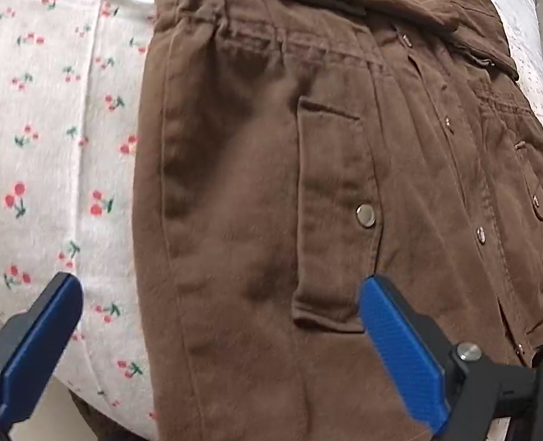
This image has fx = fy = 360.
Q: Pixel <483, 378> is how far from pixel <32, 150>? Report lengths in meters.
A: About 0.21 m
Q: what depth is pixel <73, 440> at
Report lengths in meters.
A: About 0.49 m
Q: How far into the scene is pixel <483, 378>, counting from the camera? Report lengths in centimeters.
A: About 7 cm
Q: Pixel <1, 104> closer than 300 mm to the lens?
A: Yes
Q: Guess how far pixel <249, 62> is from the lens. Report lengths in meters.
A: About 0.22 m
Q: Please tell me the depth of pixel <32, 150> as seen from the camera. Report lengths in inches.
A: About 6 in
